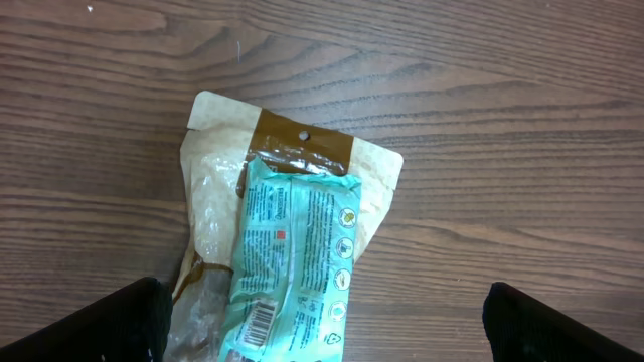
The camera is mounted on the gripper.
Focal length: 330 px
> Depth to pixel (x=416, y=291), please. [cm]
About 27.0 centimetres.
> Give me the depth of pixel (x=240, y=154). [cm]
About 21.1 centimetres.
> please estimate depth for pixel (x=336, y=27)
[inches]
About 9.0 inches.
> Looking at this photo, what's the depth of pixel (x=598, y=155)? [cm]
About 28.1 centimetres.
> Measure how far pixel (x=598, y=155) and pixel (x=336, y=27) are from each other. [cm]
About 25.0 centimetres.
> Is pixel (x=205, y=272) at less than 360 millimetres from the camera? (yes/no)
Yes.
